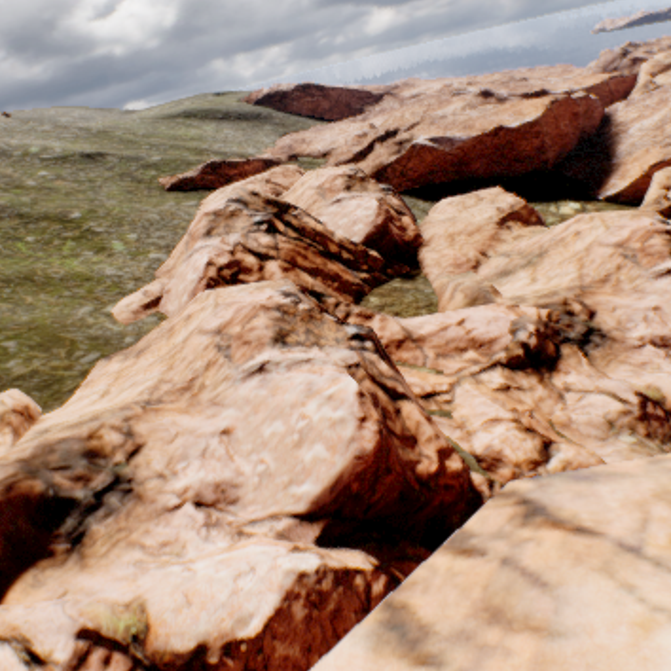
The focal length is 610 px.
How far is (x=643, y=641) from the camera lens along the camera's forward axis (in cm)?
293

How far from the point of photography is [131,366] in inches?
1129

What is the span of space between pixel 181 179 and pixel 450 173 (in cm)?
3165

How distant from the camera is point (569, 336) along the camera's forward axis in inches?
1432

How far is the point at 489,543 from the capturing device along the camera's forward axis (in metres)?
3.99

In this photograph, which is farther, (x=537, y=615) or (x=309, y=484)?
(x=309, y=484)

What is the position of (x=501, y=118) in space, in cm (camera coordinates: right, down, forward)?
(2069, -2754, 7422)

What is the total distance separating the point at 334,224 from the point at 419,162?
874 inches

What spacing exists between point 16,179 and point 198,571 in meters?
55.4

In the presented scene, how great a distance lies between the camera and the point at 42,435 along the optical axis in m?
22.9

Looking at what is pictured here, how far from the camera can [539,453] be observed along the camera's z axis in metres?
27.4

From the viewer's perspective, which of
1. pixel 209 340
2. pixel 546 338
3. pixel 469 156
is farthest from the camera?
pixel 469 156

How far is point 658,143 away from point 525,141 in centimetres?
1544

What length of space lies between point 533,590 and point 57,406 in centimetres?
2842

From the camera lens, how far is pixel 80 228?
49123mm

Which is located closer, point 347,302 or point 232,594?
point 232,594

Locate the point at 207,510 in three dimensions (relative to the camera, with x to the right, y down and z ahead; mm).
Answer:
(-4056, 5255, 19764)

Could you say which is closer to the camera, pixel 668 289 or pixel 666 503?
pixel 666 503

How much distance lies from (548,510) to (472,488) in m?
22.4

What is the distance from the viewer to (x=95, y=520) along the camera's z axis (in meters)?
20.0

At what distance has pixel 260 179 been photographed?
6152 centimetres

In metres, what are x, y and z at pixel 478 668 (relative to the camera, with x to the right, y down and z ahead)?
(0.64, 1.48, 3.12)

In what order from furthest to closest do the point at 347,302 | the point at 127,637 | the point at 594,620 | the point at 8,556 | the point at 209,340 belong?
the point at 347,302 → the point at 209,340 → the point at 8,556 → the point at 127,637 → the point at 594,620
